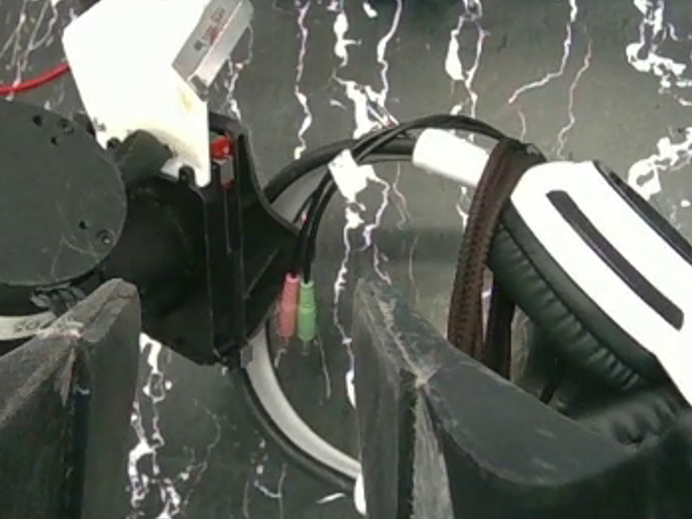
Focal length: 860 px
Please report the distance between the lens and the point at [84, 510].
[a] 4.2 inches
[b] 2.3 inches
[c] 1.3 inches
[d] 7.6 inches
[a]
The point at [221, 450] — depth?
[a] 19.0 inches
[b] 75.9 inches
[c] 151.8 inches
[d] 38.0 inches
[a]
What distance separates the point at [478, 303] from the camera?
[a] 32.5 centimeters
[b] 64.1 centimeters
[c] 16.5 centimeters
[a]
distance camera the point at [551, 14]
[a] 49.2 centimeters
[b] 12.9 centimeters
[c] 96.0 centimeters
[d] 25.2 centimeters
[a]
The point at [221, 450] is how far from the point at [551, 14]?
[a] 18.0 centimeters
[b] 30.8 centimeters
[b]
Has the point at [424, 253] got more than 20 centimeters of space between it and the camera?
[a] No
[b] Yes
[b]
